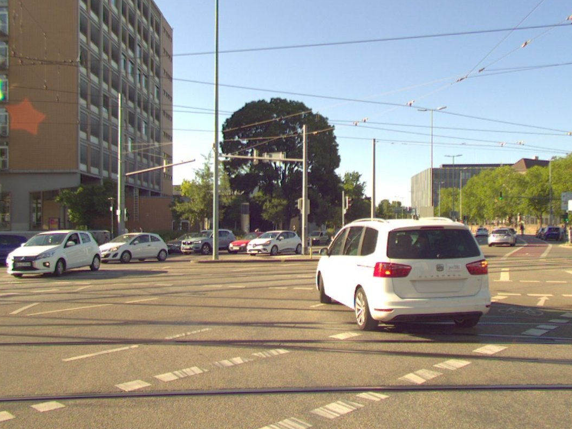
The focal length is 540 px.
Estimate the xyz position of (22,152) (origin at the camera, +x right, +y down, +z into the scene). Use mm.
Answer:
(-28858, -6513, 58113)

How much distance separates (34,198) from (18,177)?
7279mm

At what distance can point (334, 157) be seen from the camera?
2942 inches

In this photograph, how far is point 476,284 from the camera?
283 inches

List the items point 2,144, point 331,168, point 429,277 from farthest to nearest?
point 331,168 > point 2,144 > point 429,277

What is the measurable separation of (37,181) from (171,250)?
37187 mm

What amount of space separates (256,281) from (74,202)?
45.5 m

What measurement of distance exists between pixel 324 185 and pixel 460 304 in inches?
2654

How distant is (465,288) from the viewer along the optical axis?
7.17 m

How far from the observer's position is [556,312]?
10.0 metres

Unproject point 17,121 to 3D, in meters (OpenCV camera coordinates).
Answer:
(-29.38, -9.93, 58.24)

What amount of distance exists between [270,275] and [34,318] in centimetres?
979

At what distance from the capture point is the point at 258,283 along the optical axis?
1580 centimetres

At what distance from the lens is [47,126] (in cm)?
5814

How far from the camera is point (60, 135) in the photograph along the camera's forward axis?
58.2 m

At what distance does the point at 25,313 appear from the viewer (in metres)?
9.94

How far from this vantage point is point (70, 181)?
5830cm

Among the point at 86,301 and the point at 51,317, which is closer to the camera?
the point at 51,317

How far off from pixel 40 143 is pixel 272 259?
132 feet

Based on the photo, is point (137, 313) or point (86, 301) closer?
point (137, 313)

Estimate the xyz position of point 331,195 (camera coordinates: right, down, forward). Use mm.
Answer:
(6375, -2612, 76048)

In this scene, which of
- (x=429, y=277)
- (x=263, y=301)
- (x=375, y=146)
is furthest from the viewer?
(x=375, y=146)
